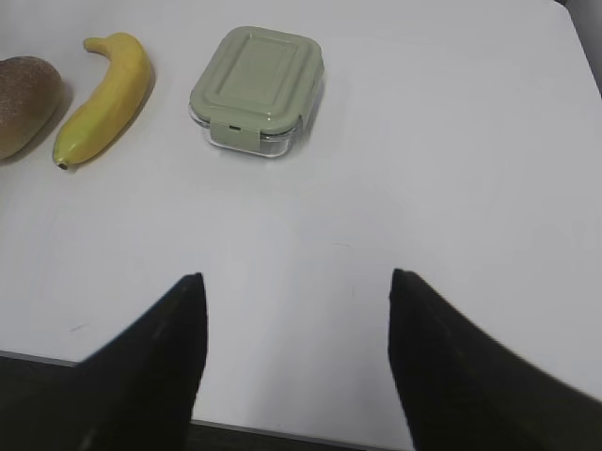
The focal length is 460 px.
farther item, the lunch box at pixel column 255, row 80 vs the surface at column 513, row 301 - The lunch box at pixel column 255, row 80.
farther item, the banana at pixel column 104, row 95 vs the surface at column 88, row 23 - The surface at column 88, row 23.
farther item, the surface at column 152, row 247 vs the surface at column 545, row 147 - The surface at column 545, row 147.
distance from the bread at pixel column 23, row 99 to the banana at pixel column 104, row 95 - 6.7cm.
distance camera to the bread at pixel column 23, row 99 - 41.4cm.
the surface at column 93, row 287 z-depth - 36.7cm.
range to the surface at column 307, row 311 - 36.3cm.
